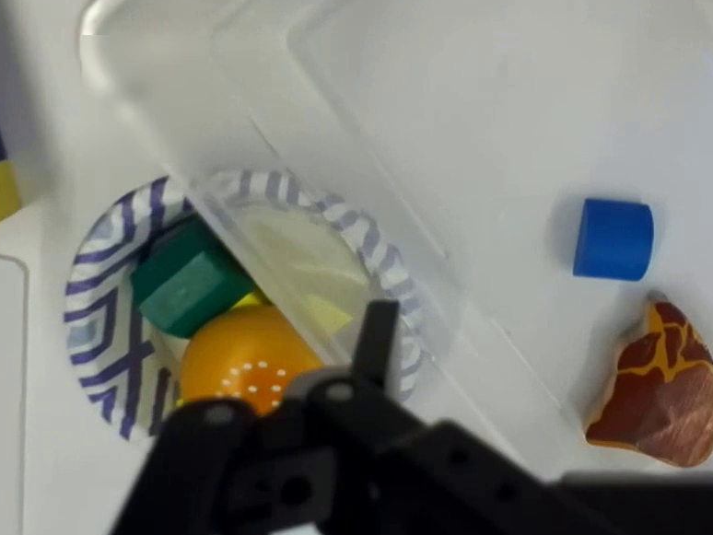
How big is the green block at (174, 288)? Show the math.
Actual size ≈ 4.3 cm
Edge pixels: (142, 315), (225, 247)
Size in the image = √((225 - 142)² + (315 - 247)²) = 107 px
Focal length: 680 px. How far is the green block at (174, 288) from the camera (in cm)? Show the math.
Distance from the camera = focal length × actual size / size in the image = 680 × 4.3 / 107 = 27.3 cm
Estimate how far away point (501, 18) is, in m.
0.28
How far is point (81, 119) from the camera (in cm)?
28.7
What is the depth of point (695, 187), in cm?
30.6
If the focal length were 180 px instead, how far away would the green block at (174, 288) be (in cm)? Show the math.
Distance from the camera = focal length × actual size / size in the image = 180 × 4.3 / 107 = 7.2 cm
